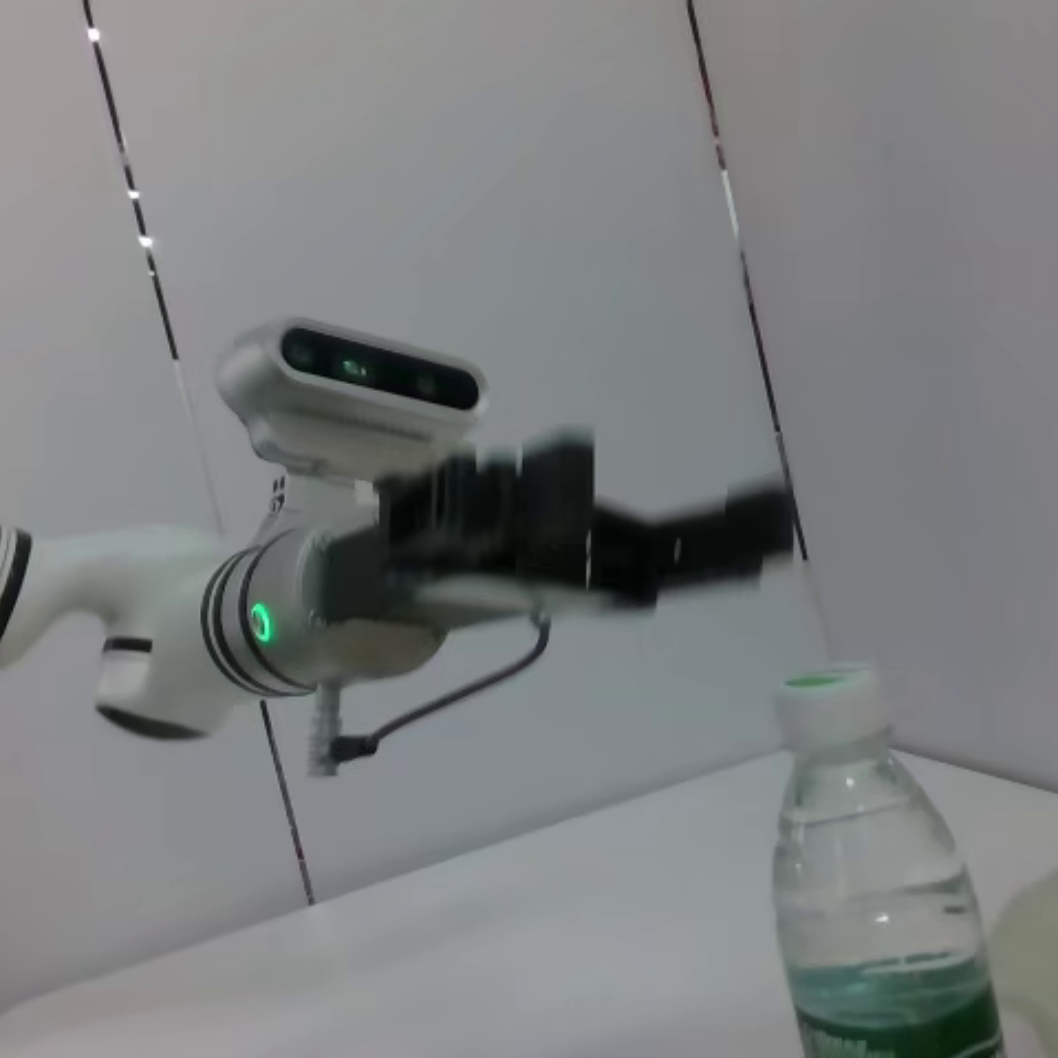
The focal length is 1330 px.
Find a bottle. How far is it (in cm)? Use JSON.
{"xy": [876, 902], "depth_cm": 38.8}
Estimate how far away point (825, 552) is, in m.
0.944
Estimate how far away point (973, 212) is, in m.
0.711
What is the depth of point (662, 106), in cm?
92.6
